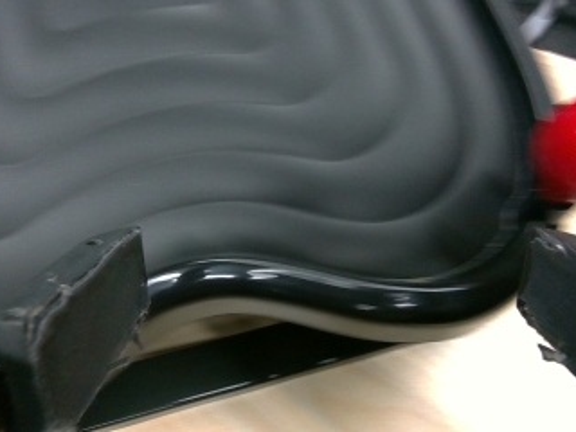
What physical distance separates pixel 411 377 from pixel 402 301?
135 mm

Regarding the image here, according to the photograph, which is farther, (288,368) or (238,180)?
(288,368)

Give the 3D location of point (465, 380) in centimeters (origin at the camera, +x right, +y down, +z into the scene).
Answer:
(9.5, 8.8, 20.5)

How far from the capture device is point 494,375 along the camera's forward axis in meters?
0.20

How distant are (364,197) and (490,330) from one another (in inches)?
5.02

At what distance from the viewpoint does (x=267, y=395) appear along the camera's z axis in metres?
0.21

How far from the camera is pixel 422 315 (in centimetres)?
9.6

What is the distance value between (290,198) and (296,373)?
10.6cm

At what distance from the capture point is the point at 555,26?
53.33 inches

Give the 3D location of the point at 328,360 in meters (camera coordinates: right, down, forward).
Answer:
(0.022, 0.079, 0.212)

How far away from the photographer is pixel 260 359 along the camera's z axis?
0.21 metres

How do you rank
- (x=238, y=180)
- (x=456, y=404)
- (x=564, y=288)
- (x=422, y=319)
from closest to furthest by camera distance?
1. (x=564, y=288)
2. (x=422, y=319)
3. (x=238, y=180)
4. (x=456, y=404)

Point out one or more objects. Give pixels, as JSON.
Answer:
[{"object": "black rippled tray", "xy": [294, 292]}]

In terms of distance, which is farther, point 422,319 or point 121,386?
point 121,386

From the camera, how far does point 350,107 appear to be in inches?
6.89

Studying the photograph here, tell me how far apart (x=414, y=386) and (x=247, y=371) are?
8.9 centimetres

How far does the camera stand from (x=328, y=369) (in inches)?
8.35

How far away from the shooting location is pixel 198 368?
21.4 centimetres
